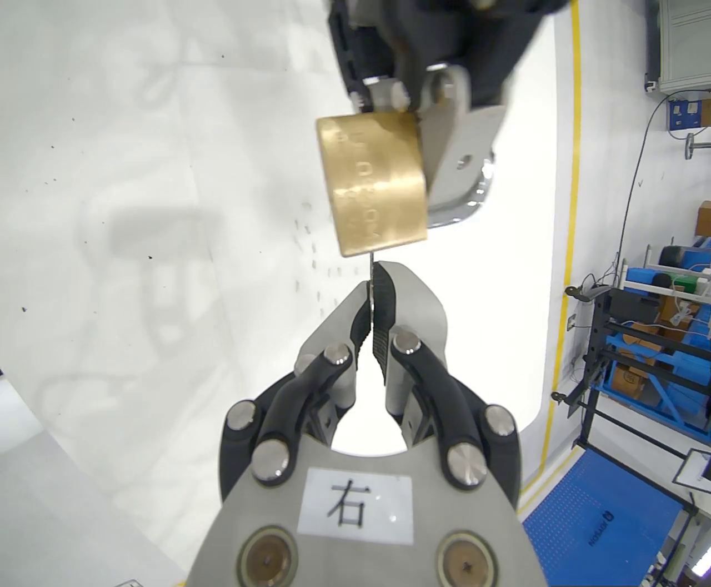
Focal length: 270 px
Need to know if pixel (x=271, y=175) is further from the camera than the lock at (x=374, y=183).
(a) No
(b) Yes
(b) Yes
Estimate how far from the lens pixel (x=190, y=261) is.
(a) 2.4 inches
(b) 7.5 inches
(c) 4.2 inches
(b) 7.5 inches
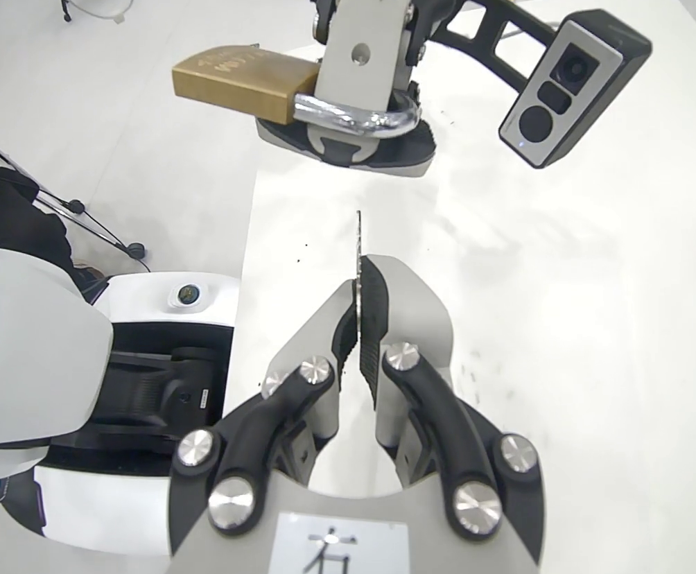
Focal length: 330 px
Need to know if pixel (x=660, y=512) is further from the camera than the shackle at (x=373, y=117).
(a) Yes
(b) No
(a) Yes
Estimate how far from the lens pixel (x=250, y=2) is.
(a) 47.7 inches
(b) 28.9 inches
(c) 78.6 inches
(c) 78.6 inches
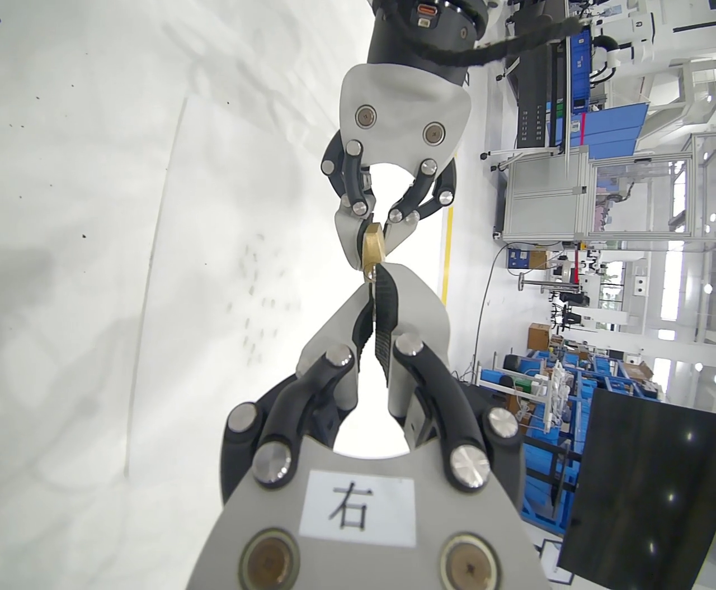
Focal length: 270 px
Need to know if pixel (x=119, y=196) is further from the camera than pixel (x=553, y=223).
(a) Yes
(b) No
(b) No
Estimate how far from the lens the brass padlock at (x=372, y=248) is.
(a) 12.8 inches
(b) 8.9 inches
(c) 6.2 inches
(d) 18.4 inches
(c) 6.2 inches
